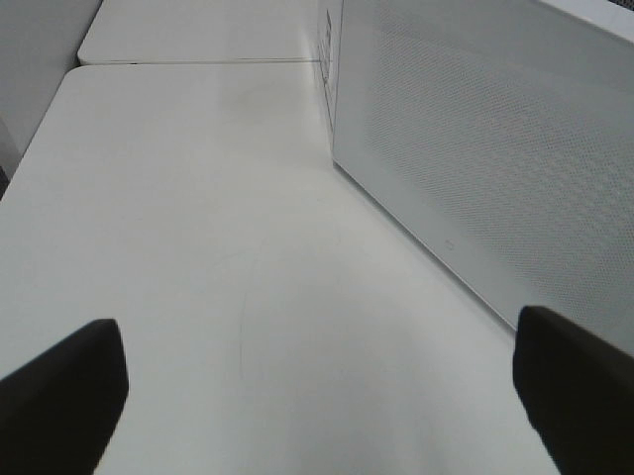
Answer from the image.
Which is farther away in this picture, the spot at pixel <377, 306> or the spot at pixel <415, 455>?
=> The spot at pixel <377, 306>
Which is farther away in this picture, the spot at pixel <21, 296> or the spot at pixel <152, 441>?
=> The spot at pixel <21, 296>
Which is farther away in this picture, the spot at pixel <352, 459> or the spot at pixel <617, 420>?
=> The spot at pixel <352, 459>
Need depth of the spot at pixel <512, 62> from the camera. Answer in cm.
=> 30.1 centimeters
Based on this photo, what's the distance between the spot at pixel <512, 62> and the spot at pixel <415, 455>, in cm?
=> 27.0 centimeters
